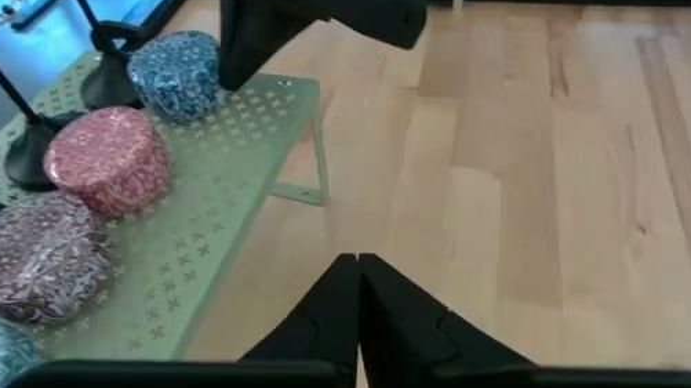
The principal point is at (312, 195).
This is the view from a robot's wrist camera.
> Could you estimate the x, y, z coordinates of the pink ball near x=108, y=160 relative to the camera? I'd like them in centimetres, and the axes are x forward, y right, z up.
[23.7, -10.9, 1.8]
